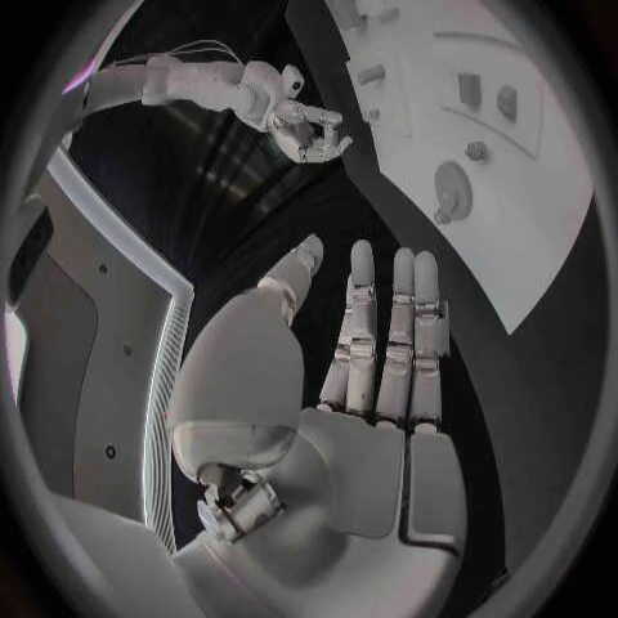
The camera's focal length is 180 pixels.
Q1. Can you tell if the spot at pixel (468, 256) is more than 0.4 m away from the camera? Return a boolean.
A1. False

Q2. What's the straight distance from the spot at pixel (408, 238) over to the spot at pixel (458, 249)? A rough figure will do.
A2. 0.18 m.

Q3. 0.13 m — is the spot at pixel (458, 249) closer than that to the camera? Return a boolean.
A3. False

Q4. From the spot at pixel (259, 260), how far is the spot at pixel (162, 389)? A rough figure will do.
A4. 1.13 m.

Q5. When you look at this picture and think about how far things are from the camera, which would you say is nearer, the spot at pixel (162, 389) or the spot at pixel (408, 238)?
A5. The spot at pixel (408, 238).

